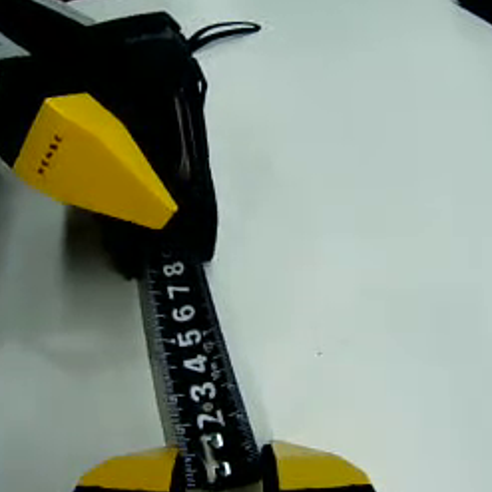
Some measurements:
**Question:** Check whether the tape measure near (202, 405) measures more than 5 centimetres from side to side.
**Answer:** nope

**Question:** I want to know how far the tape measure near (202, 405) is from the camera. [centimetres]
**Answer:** 11.6 centimetres

